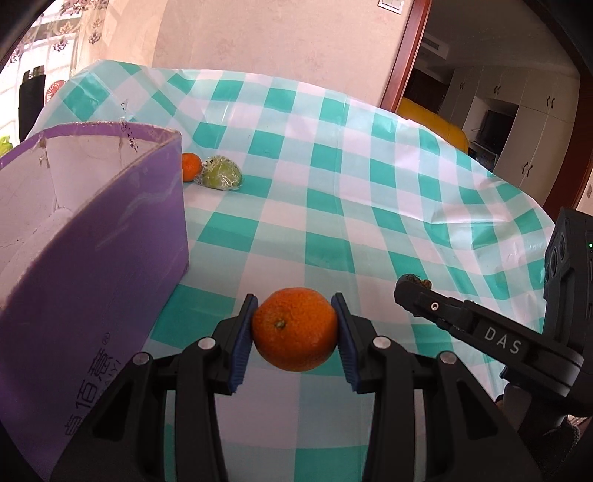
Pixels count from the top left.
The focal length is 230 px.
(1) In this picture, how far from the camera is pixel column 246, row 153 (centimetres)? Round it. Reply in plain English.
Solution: The camera is separated from pixel column 246, row 153 by 38 cm.
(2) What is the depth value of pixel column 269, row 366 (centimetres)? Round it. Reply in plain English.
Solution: From the viewpoint of this photo, pixel column 269, row 366 is 15 cm away.
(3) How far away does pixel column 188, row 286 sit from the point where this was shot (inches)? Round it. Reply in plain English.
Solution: Looking through the camera, pixel column 188, row 286 is about 7 in away.
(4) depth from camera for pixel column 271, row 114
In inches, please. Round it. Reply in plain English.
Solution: Relative to the camera, pixel column 271, row 114 sits at a depth of 16 in.
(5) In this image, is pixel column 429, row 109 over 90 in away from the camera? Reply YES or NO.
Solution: YES.
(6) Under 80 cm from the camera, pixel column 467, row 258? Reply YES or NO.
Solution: YES.
